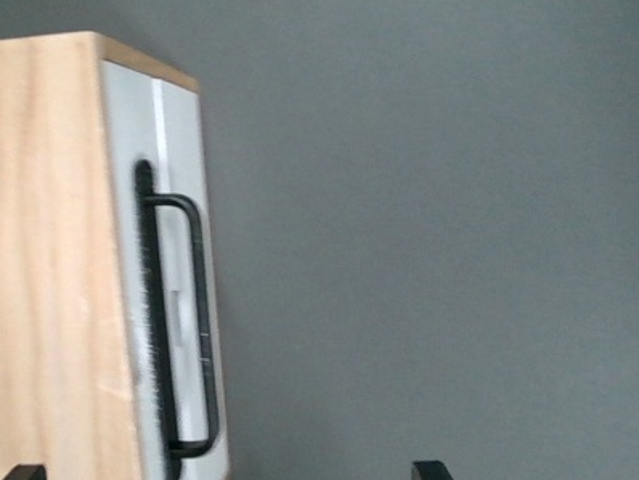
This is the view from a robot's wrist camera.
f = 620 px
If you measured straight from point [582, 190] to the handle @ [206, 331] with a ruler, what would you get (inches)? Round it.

13 in

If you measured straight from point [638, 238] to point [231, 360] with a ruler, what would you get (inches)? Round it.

14 in

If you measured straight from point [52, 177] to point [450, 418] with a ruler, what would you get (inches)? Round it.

15 in

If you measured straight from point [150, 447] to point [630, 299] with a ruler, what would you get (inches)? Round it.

15 in

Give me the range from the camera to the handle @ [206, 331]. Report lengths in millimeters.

376 mm

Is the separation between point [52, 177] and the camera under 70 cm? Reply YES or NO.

YES

